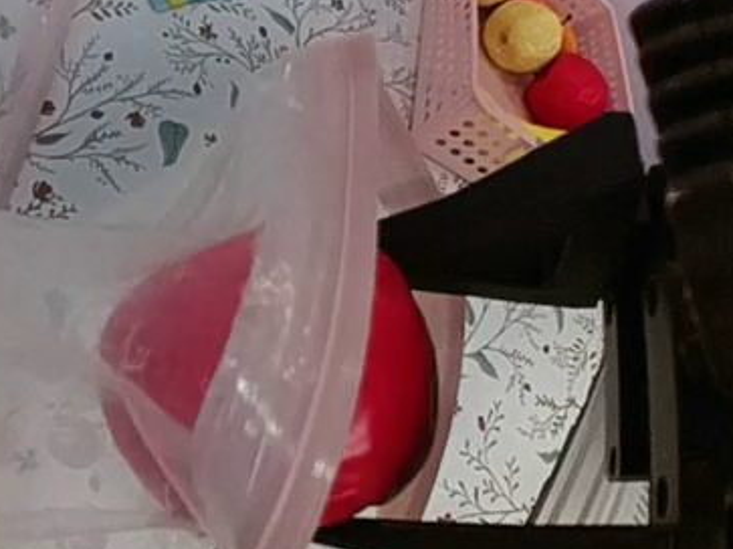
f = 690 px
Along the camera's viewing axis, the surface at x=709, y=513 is 11 centimeters out.
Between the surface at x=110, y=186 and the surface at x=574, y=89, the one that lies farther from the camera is the surface at x=574, y=89.
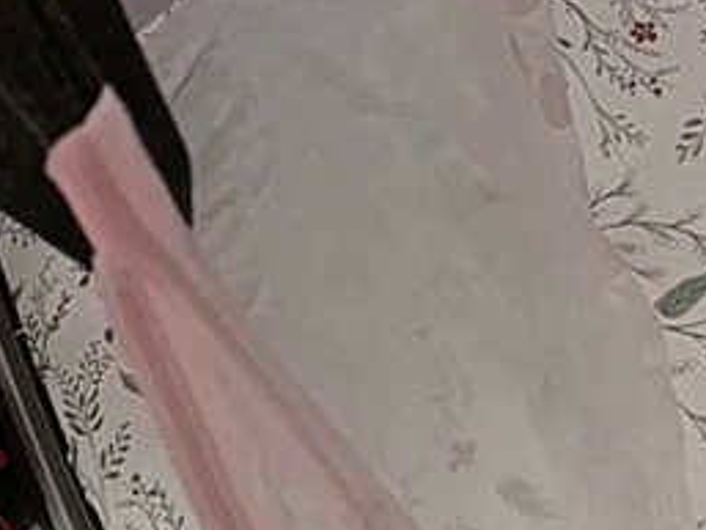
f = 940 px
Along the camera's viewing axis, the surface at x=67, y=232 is 9 centimeters out.
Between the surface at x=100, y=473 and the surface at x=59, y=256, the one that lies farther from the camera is the surface at x=59, y=256.
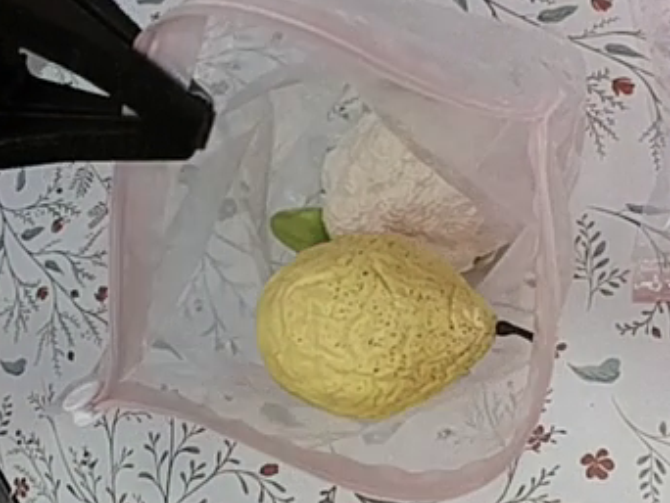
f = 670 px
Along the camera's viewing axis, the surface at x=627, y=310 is 34 centimeters out.
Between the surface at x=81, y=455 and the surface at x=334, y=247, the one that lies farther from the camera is the surface at x=81, y=455.
